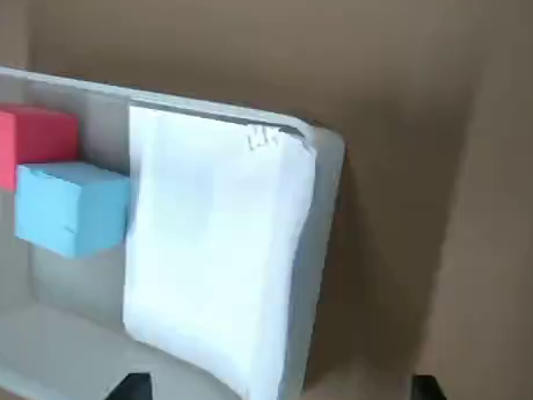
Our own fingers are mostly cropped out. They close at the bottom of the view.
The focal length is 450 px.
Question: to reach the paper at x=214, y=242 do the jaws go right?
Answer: no

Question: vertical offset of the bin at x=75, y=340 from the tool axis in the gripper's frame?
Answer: 77 millimeters down

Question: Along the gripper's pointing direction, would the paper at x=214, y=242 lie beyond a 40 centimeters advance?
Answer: no

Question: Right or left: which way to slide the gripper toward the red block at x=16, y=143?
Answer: left

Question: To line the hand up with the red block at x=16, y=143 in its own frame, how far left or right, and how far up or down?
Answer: 219 millimeters to the left, then 97 millimeters up

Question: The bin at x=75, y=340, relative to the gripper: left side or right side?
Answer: left

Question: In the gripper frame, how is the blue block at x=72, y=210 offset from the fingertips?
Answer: 172 millimeters to the left, then 47 millimeters up, then 185 millimeters forward

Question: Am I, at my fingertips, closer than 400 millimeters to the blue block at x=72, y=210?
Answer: yes

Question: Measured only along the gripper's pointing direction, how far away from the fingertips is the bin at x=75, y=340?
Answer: 242 millimeters

